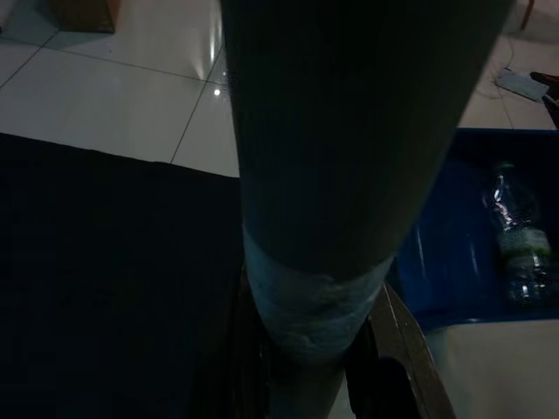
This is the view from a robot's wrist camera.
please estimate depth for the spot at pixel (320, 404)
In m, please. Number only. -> 0.091
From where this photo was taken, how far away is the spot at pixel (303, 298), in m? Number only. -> 0.059
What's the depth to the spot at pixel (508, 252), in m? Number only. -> 0.594
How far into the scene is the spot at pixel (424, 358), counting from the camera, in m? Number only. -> 0.067
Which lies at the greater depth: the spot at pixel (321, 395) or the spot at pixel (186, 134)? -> spot at pixel (186, 134)
